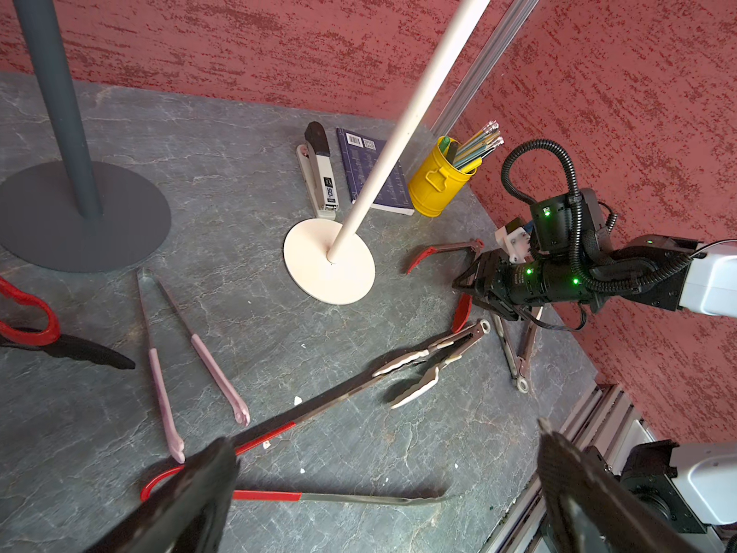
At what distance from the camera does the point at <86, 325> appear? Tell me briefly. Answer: 301 mm or so.
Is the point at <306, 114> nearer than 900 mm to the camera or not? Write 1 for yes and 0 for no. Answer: 1
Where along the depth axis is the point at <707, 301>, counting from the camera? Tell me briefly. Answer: Around 265 mm.
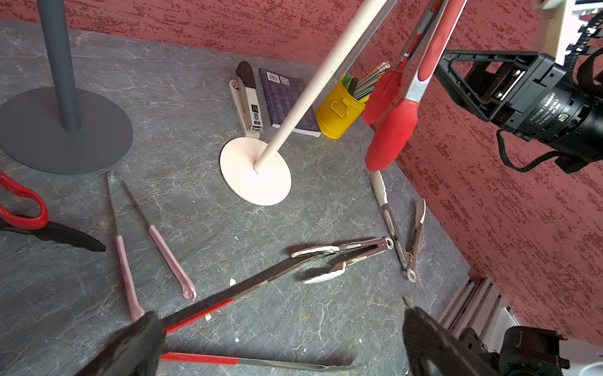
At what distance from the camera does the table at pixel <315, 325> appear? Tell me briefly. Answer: 363 mm or so.
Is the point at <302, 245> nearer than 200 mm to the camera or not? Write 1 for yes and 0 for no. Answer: 0
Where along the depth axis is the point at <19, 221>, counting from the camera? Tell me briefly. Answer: Around 204 mm.
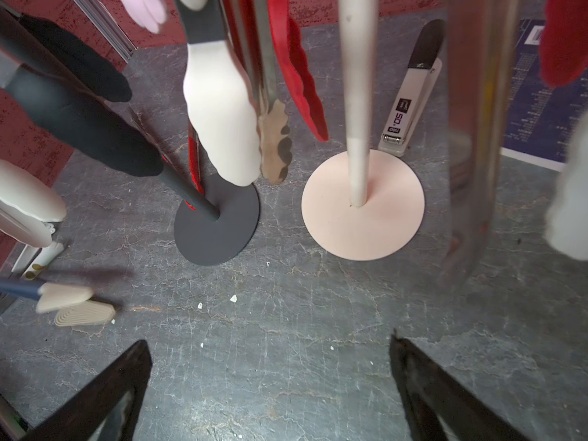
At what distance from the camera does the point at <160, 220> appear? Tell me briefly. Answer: 382 mm or so.
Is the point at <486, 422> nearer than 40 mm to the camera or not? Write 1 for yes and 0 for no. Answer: 0
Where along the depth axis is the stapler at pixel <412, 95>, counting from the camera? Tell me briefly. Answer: Around 303 mm.
